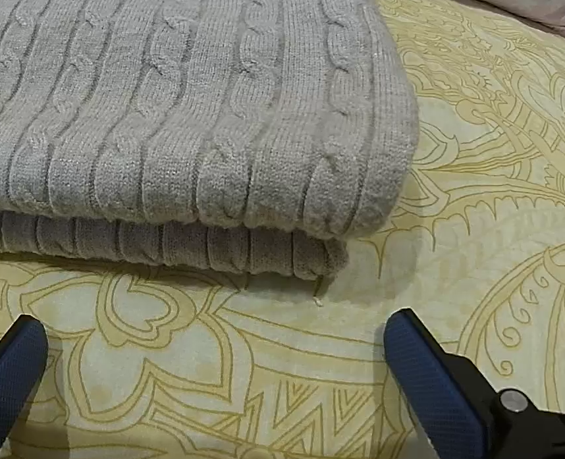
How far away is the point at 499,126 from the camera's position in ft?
0.609

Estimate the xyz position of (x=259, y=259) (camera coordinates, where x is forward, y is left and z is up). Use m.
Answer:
(0.115, 0.007, -0.009)

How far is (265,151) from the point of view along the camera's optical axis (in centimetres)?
9.3

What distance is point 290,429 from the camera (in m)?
0.101

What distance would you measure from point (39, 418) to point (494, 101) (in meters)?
0.246

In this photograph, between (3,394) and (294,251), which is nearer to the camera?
(3,394)

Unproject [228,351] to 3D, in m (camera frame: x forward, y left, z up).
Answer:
(0.110, 0.015, -0.035)

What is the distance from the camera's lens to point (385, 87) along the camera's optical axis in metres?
0.104

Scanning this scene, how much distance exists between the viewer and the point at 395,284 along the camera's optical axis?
129 millimetres

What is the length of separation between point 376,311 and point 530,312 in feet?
0.207

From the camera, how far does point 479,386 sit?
0.260 feet

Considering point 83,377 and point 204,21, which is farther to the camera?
point 204,21

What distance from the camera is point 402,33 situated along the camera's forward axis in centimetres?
22.2

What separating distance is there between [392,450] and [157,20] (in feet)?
0.501

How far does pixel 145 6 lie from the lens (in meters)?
0.120

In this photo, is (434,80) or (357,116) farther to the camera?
(434,80)

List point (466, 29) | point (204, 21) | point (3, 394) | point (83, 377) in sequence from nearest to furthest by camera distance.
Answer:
point (3, 394), point (83, 377), point (204, 21), point (466, 29)

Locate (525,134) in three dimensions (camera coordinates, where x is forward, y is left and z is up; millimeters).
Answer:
(186, -133, 47)

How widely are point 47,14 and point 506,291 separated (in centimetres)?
19.3

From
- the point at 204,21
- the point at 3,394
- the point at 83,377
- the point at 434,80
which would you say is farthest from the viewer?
the point at 434,80

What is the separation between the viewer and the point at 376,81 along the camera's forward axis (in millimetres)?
106

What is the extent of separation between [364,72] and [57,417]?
0.131 meters

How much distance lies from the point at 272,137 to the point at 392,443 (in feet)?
0.298
